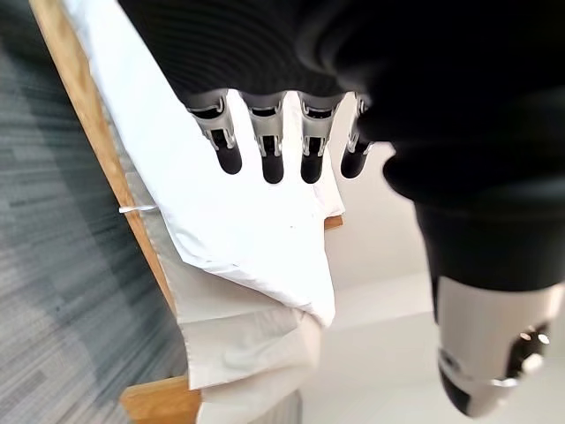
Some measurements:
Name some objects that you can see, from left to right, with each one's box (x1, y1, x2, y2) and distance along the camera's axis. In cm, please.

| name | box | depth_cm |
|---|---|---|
| wooden bed frame | [29, 0, 343, 424] | 71.0 |
| white blanket | [65, 0, 343, 326] | 52.5 |

